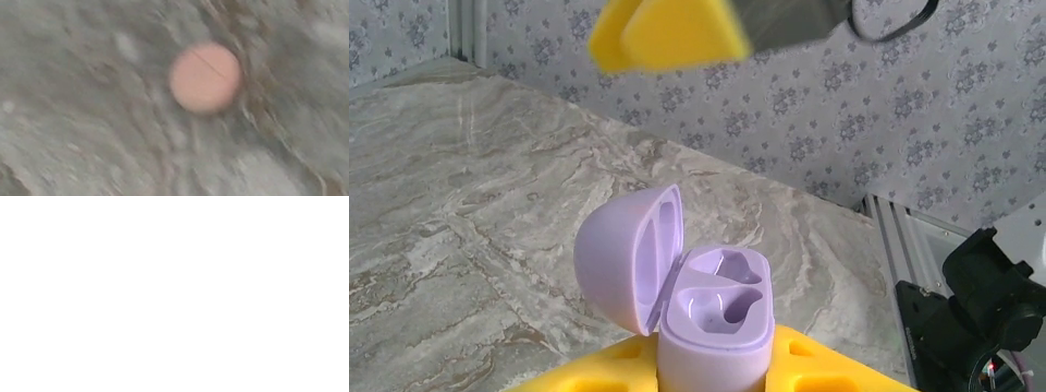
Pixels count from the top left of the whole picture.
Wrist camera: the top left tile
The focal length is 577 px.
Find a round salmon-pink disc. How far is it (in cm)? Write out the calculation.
Pixel: (204, 80)
Edge pixels: (186, 107), (226, 47)
Apparent size = √((226 − 186)² + (107 − 47)²) = 72 px
True size ≈ 4.9 cm
Depth = focal length × true size / apparent size = 577 × 4.9 / 72 = 39.3 cm
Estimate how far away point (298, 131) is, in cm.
36.6
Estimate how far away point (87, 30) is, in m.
0.482
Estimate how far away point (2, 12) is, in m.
0.540
